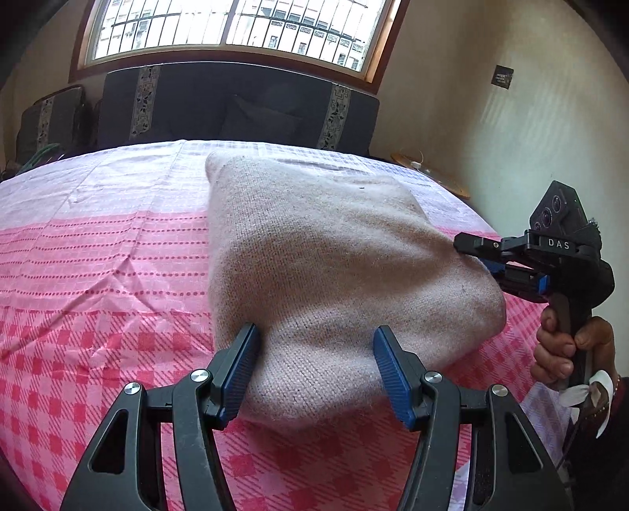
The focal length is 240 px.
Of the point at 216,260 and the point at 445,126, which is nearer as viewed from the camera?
the point at 216,260

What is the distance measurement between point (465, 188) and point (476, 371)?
1.629 m

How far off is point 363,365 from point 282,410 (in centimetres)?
4.4

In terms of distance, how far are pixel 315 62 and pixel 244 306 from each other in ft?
5.128

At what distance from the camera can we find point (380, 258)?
0.153 meters

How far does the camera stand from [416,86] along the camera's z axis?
1.253 meters

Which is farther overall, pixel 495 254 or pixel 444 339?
pixel 495 254

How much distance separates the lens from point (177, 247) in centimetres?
18.9

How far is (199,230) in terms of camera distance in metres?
0.213

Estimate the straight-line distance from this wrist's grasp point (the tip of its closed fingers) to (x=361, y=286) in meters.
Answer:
0.036

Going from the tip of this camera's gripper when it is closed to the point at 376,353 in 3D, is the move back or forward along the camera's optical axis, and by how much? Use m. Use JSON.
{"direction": "back", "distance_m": 0.020}

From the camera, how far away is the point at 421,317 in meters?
0.141

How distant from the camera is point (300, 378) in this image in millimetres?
96

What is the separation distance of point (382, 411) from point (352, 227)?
0.125 m

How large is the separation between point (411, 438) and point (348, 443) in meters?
0.045

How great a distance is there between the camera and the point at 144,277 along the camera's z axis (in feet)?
0.506

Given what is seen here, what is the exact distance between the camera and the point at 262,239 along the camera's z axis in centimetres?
12.7

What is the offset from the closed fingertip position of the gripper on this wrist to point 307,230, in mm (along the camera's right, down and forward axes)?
(-5, -55, 9)

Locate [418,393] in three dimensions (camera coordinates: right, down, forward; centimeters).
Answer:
(3.5, 4.3, 6.8)

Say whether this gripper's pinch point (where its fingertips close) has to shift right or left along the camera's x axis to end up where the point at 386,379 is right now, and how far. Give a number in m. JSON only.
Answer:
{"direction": "right", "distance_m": 0.030}

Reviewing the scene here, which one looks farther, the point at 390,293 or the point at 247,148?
the point at 247,148

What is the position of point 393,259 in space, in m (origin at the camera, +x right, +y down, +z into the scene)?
(0.053, -0.004, 0.157)

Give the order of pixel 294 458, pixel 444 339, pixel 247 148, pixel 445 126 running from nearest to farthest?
pixel 294 458, pixel 444 339, pixel 247 148, pixel 445 126

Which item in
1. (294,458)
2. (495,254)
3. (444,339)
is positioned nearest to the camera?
(294,458)

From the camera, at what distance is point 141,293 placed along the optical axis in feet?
0.472

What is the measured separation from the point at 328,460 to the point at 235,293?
4.18 inches

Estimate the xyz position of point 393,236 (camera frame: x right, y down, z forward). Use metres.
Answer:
(0.058, -0.021, 0.172)
